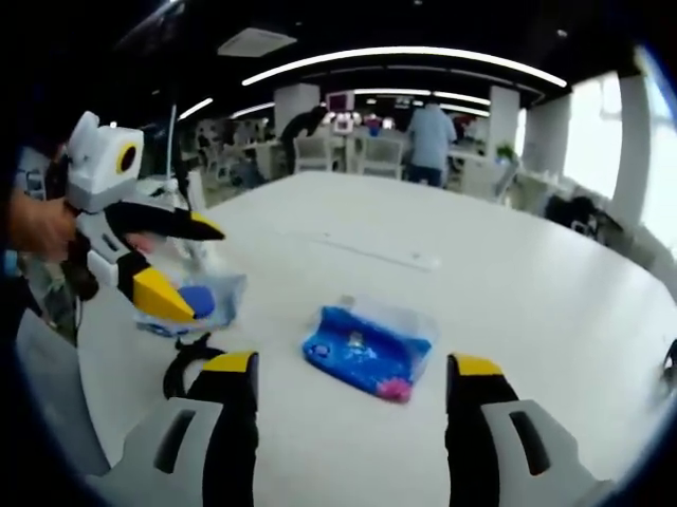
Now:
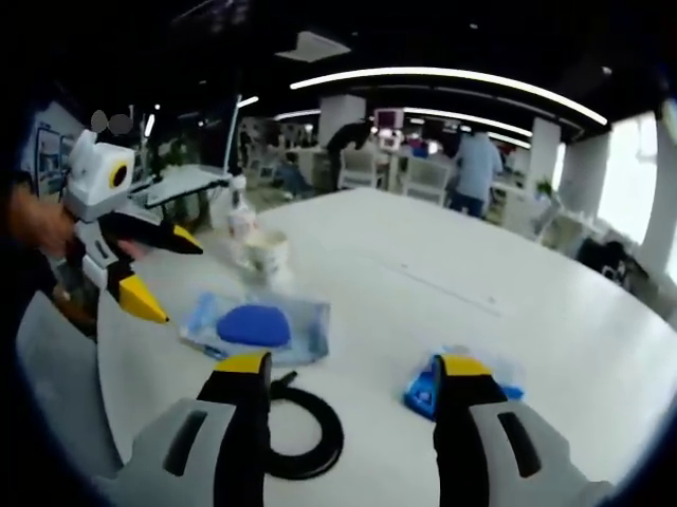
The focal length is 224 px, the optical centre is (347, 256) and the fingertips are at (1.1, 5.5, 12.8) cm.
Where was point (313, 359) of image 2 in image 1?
[227, 323]
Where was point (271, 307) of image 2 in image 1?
[201, 287]
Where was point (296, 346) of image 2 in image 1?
[216, 315]
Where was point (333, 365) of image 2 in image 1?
[245, 327]
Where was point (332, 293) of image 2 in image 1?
[254, 267]
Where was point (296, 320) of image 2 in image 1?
[219, 294]
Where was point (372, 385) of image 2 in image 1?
[277, 341]
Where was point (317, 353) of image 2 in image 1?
[230, 317]
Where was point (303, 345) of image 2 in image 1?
[221, 313]
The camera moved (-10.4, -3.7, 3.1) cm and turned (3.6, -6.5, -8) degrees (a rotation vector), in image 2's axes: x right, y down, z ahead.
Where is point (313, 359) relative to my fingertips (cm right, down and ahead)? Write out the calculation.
Match in image 1: (227, 323)
Lens distortion: too large to triangulate
Depth ≈ 24.3 cm
Right of the camera ≈ -4.1 cm
Down from the camera ≈ 12.2 cm
Offset = (right, down, depth) − fingertips = (-4.1, 12.2, 24.3) − (1.1, 5.5, 12.8) = (-5.2, 6.7, 11.5) cm
Would the fingertips close on that exact spot? no
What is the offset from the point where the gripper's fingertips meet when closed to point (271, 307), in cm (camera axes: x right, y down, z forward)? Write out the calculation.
Match in image 1: (201, 287)
Lens distortion: too large to triangulate
Depth ≈ 31.3 cm
Right of the camera ≈ -11.3 cm
Down from the camera ≈ 7.6 cm
Offset = (right, down, depth) − fingertips = (-11.3, 7.6, 31.3) − (1.1, 5.5, 12.8) = (-12.4, 2.1, 18.5) cm
Would the fingertips close on that exact spot? no
